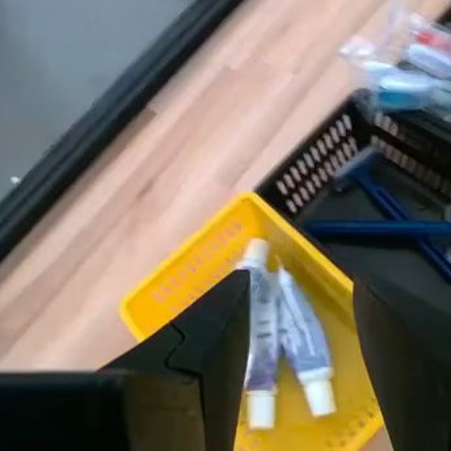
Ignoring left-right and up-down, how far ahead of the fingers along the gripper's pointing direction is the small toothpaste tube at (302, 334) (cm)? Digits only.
11.9
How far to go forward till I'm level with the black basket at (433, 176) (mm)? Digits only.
195
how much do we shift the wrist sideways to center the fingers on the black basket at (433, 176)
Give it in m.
0.107 right
